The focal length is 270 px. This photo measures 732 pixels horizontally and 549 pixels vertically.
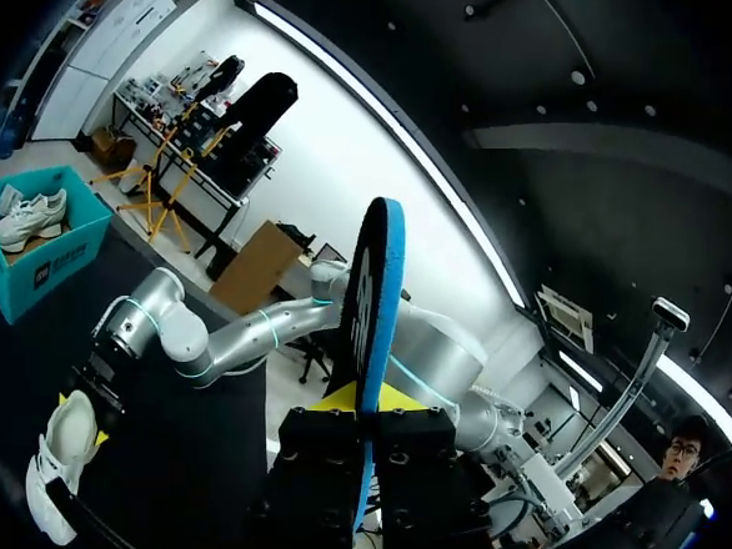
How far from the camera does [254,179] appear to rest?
7.715ft

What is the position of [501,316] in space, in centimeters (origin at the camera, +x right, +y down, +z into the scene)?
(255.8, 77.7, 447.7)

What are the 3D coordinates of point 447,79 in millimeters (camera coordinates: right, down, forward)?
(932, -2267, 2324)

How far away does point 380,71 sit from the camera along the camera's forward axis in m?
2.324

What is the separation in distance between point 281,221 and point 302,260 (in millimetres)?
616

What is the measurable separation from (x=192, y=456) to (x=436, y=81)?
3.660m

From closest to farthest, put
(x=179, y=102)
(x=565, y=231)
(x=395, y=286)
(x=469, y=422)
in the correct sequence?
1. (x=395, y=286)
2. (x=469, y=422)
3. (x=179, y=102)
4. (x=565, y=231)

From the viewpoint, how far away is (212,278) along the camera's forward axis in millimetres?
2359

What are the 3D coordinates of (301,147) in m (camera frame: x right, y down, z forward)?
(-0.740, -1.462, 2.729)

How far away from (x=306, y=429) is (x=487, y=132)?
289.1cm

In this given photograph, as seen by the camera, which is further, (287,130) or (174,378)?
(287,130)

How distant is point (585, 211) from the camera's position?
6.939 feet

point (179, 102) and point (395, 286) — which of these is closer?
point (395, 286)

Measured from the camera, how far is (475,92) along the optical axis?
2202 mm

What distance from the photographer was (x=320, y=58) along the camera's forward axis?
7.216ft

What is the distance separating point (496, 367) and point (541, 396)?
2676 millimetres

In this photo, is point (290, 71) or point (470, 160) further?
point (470, 160)

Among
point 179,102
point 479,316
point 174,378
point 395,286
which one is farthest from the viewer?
point 479,316

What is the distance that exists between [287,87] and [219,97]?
1.320m

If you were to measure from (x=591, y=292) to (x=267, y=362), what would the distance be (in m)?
4.341

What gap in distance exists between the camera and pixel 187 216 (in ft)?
8.715

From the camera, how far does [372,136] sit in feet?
9.560

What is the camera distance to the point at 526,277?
3.767m
